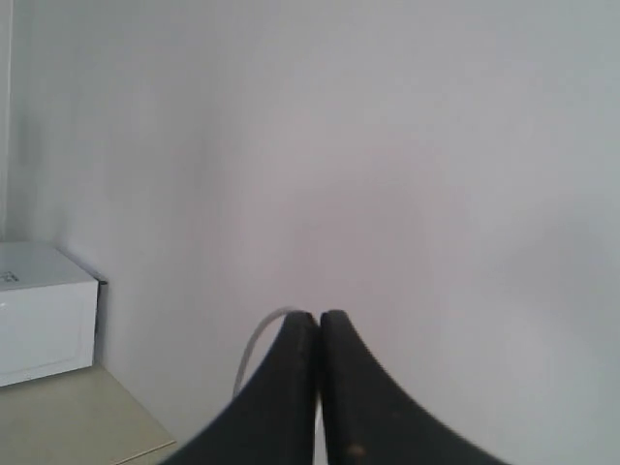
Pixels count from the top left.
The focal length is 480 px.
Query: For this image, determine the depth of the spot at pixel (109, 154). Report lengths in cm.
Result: around 125.4 cm
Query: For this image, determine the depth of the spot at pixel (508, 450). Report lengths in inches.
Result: around 21.6 in
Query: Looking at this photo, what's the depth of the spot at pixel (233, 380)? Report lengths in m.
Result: around 0.916 m
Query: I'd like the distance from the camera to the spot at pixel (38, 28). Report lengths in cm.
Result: around 158.5 cm
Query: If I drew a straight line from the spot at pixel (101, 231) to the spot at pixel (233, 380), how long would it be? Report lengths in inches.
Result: around 25.2 in
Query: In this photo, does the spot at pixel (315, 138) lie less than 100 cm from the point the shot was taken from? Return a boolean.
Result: true
